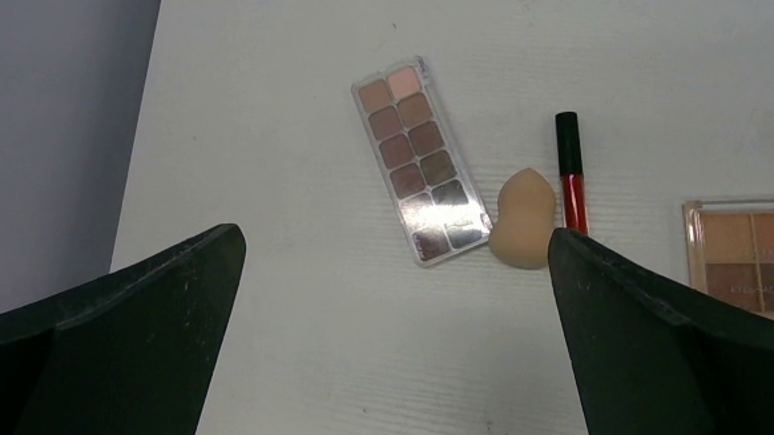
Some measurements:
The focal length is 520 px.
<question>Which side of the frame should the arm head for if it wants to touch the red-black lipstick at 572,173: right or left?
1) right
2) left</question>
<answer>1</answer>
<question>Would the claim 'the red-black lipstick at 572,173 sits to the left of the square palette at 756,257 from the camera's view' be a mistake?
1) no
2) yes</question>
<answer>1</answer>
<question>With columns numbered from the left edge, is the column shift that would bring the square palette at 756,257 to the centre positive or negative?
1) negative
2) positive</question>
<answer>1</answer>
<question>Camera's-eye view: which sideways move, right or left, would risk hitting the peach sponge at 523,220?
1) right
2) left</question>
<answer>1</answer>
